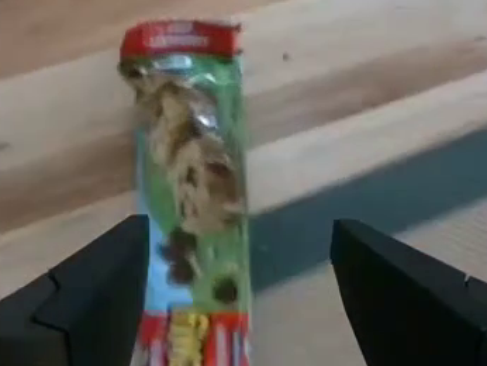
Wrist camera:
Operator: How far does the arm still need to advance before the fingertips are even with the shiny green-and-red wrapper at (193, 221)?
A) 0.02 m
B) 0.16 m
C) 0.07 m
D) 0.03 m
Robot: D
